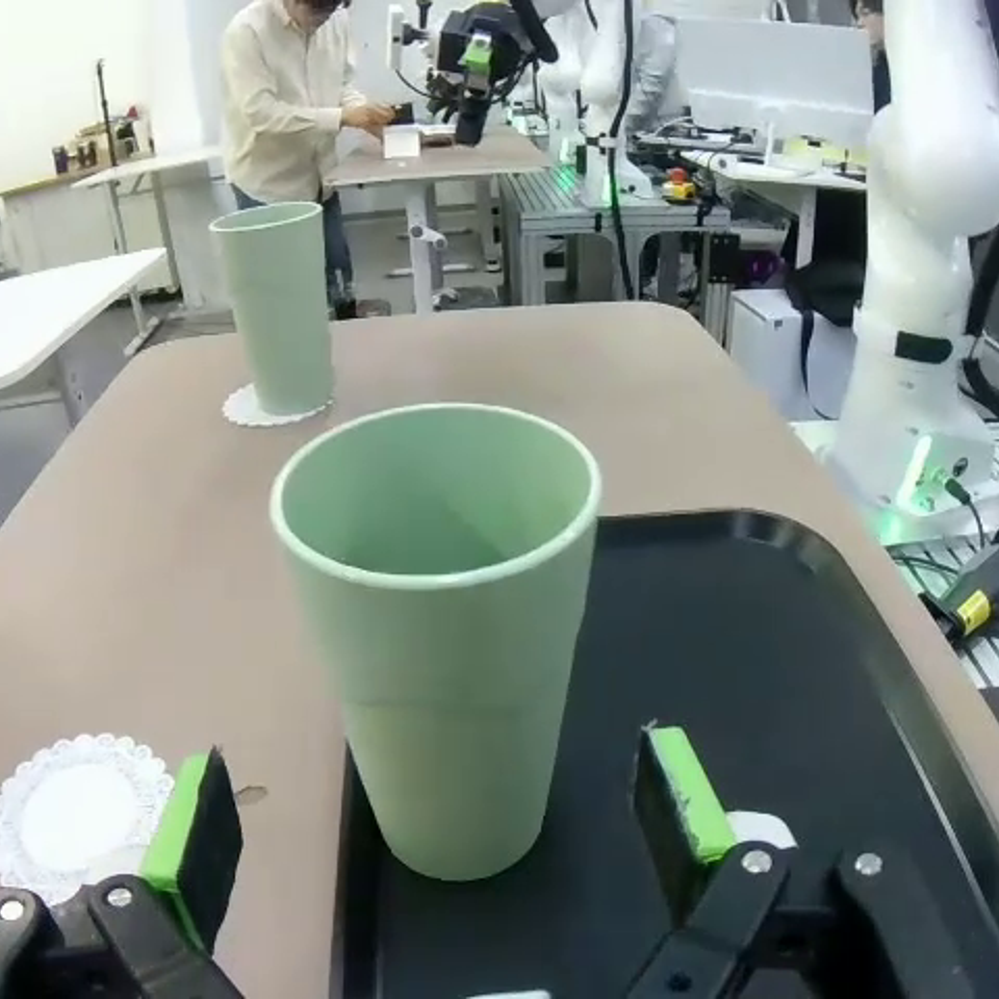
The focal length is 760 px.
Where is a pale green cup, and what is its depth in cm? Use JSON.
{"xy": [433, 525], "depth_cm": 24.8}
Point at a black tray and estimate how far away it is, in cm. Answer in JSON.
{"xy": [729, 629], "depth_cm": 35.7}
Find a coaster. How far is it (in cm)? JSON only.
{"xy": [73, 821], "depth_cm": 29.0}
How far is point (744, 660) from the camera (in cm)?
33.8
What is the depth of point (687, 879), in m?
0.105
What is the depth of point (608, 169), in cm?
185.7
